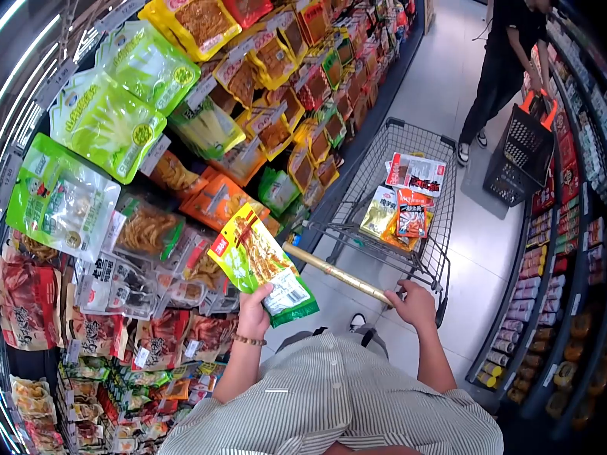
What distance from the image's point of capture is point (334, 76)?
1079 millimetres

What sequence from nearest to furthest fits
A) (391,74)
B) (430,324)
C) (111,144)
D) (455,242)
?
(111,144) < (430,324) < (455,242) < (391,74)

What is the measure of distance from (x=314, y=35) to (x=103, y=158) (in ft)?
3.25

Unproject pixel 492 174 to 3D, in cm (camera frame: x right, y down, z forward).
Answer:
(139.6, -38.3, 126.4)

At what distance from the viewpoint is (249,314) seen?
17.15 inches

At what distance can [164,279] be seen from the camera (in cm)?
78.0

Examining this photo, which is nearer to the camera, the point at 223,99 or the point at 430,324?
the point at 430,324

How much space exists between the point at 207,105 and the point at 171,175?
0.26 metres

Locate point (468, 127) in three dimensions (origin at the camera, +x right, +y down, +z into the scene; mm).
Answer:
(1201, -713, 1256)

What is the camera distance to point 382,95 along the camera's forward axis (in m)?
1.80

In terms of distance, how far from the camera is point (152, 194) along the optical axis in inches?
27.34

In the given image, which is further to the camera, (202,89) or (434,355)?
(202,89)

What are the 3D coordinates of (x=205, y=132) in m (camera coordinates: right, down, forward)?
(-0.311, -0.310, 0.660)

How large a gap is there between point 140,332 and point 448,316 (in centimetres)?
182.9

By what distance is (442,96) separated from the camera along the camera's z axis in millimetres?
1757

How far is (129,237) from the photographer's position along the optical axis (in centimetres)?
55.3

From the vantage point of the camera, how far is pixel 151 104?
0.42 m

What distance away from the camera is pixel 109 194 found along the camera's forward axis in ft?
1.30

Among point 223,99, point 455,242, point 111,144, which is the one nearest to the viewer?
point 111,144

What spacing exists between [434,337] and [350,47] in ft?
4.97

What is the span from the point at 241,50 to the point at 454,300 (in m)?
1.79

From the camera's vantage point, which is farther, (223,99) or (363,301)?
(363,301)

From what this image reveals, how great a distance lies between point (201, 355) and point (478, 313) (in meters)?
1.81
